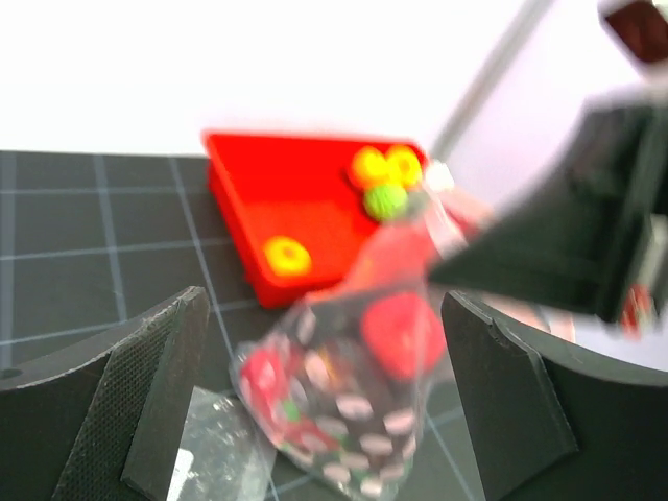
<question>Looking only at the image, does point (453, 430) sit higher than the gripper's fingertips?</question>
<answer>No.</answer>
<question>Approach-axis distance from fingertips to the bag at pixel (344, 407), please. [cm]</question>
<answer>Approximately 3.4 centimetres.</answer>
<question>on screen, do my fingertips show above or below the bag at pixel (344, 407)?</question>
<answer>In the picture, the fingertips are above the bag at pixel (344, 407).</answer>
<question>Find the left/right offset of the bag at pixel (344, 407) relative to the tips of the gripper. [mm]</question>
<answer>It's 12 millimetres to the right.</answer>
